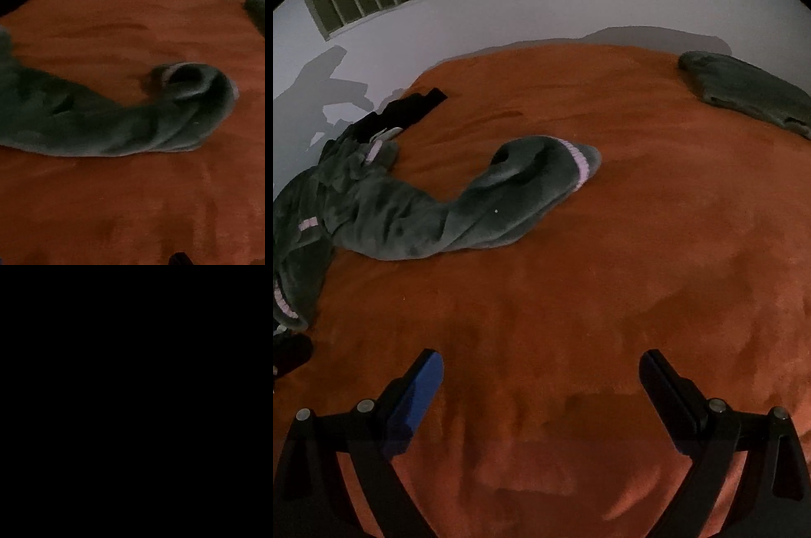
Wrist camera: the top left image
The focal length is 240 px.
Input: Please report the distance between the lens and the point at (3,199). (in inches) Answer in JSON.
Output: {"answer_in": 9.1}
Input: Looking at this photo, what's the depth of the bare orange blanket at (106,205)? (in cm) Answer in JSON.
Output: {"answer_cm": 24.9}
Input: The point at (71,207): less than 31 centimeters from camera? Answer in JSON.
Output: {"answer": true}
